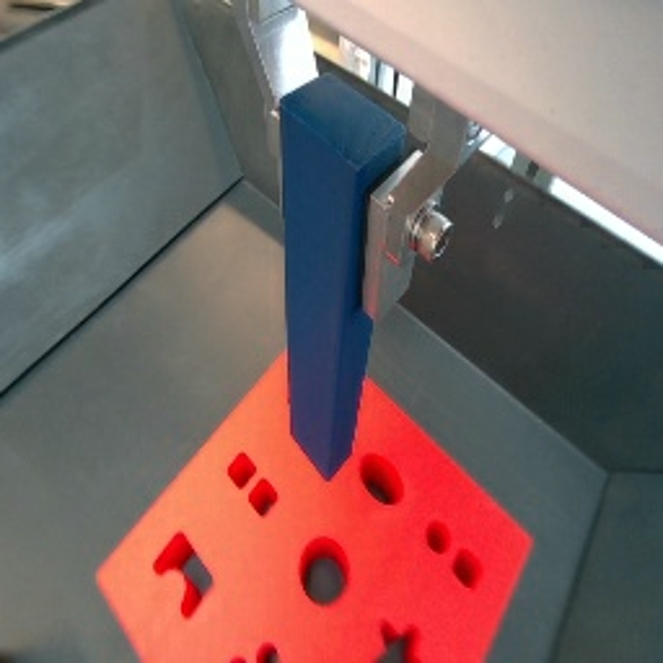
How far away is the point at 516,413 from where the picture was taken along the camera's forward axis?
405 mm

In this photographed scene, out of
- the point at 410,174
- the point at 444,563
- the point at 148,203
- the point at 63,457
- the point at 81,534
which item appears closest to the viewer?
the point at 410,174

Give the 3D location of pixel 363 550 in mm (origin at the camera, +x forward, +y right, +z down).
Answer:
(299, 30, 122)

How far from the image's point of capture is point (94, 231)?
1.464 ft

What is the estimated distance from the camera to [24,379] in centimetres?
41.1

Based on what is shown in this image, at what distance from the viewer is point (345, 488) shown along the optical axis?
31.9cm

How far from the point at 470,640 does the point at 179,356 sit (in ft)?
1.069

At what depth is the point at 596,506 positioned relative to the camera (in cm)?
36.6

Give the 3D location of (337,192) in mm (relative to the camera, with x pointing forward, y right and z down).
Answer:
(117, 4, -30)

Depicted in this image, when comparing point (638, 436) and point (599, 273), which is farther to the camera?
point (638, 436)

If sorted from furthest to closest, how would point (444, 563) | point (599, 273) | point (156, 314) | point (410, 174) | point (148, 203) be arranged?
point (148, 203)
point (156, 314)
point (599, 273)
point (444, 563)
point (410, 174)

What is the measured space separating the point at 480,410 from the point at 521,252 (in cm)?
12.4

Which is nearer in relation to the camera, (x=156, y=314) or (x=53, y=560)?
(x=53, y=560)

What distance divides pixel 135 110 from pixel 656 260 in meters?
0.524

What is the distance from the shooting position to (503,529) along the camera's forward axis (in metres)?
0.307

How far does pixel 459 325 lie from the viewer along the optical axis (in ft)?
1.384

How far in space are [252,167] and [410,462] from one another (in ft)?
1.160

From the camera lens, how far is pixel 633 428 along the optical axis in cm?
34.8

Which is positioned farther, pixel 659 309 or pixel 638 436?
pixel 638 436

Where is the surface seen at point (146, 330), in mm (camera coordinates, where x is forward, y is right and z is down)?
(439, -194, -1)

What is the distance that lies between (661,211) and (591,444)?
0.388 m

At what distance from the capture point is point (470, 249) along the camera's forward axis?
15.16 inches

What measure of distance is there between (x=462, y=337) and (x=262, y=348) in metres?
0.211
